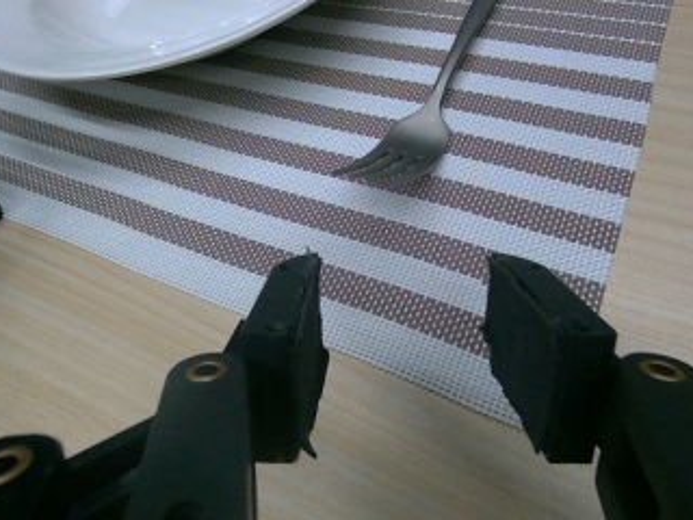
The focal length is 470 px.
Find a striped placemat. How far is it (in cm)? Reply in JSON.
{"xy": [163, 167], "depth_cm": 19.0}
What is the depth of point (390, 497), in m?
0.118
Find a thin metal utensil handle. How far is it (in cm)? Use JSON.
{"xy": [464, 35], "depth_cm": 19.8}
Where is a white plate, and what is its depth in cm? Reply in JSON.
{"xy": [55, 40], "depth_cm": 20.9}
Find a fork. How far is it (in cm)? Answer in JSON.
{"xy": [406, 157], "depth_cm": 17.0}
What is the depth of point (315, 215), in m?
0.166
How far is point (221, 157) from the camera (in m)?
0.189
